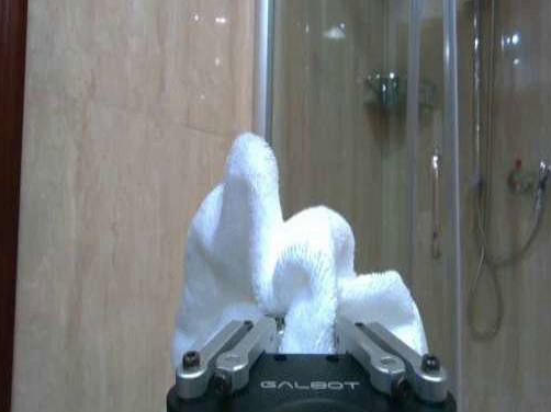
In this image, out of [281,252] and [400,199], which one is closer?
[281,252]

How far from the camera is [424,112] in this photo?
685 mm

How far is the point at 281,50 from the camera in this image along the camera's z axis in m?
0.897

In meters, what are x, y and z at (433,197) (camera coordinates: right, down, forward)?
(0.292, -0.012, 0.654)

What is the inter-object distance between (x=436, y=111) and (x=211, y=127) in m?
0.469

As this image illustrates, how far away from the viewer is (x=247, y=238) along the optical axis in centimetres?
20.2

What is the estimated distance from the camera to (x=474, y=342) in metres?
1.307

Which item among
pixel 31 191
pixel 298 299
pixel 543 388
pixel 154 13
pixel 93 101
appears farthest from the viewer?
pixel 543 388

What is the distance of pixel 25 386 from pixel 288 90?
2.208ft

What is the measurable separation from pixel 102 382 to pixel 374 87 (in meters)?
0.666

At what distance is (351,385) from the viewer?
0.124 m

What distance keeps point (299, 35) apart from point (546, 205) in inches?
38.29

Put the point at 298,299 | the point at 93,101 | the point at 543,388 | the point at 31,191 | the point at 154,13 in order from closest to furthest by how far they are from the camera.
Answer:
the point at 298,299, the point at 31,191, the point at 93,101, the point at 154,13, the point at 543,388

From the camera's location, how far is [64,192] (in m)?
0.568

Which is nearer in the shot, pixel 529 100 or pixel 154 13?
pixel 154 13

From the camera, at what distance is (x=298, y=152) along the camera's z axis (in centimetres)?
85.4

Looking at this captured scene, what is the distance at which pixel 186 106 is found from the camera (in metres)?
0.745

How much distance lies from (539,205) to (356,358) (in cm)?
137.5

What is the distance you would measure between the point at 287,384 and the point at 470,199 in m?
1.351

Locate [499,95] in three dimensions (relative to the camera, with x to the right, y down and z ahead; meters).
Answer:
(0.821, -0.303, 1.279)

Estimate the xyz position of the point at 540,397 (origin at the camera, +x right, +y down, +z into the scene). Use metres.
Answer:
(0.888, 0.480, 1.186)

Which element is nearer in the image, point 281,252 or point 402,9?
point 281,252

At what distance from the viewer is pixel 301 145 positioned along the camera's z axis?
85.0 cm
